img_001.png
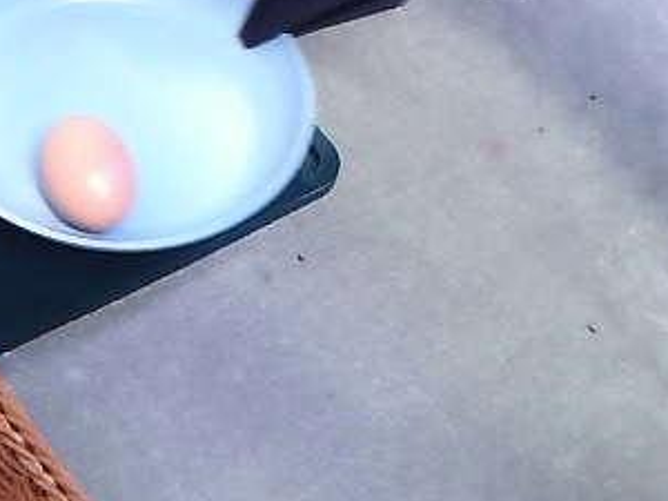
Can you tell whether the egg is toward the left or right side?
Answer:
left
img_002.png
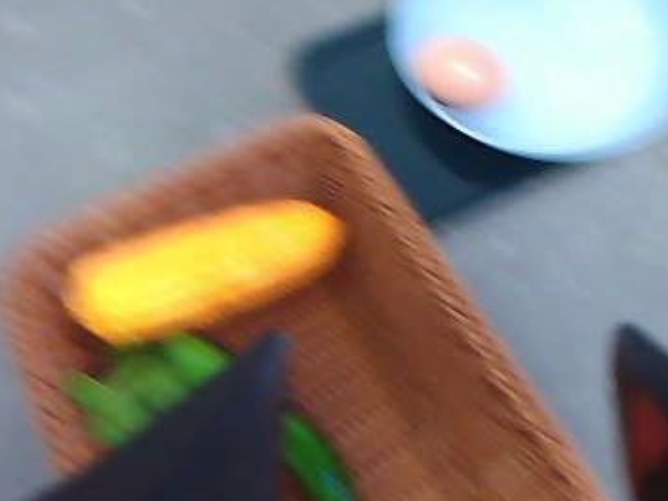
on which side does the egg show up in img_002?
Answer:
right
